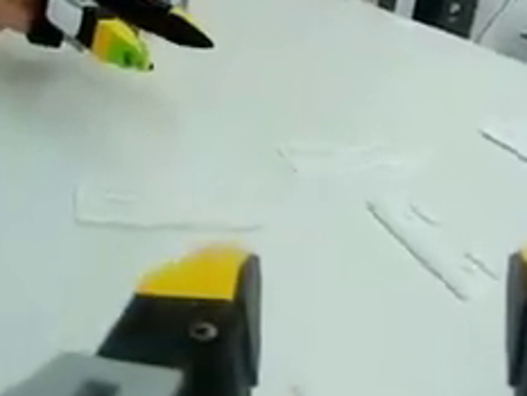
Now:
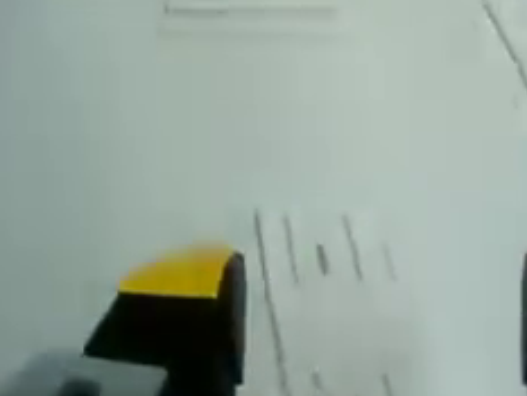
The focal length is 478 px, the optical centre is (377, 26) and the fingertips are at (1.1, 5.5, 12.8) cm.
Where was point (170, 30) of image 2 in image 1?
[79, 236]
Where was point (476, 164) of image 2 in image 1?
[398, 330]
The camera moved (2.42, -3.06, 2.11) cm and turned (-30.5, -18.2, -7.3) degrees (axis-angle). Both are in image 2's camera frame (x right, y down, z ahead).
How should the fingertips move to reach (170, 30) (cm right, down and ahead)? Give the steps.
Same point in image 1: (79, 236)
Lens distortion: too large to triangulate
Depth by eye ~ 22.7 cm
Right of the camera ~ -10.5 cm
Down from the camera ~ 0.2 cm
Offset = (right, down, depth) - fingertips = (-10.5, 0.2, 22.7) - (1.1, 5.5, 12.8) = (-11.6, -5.3, 9.9) cm
Would the fingertips close on that exact spot? no
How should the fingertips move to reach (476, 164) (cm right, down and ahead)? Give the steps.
Same point in image 1: (398, 330)
Lens distortion: too large to triangulate
Depth by eye ~ 21.3 cm
Right of the camera ~ 4.6 cm
Down from the camera ~ 6.4 cm
Offset = (right, down, depth) - fingertips = (4.6, 6.4, 21.3) - (1.1, 5.5, 12.8) = (3.5, 0.9, 8.5) cm
Would the fingertips close on that exact spot? no
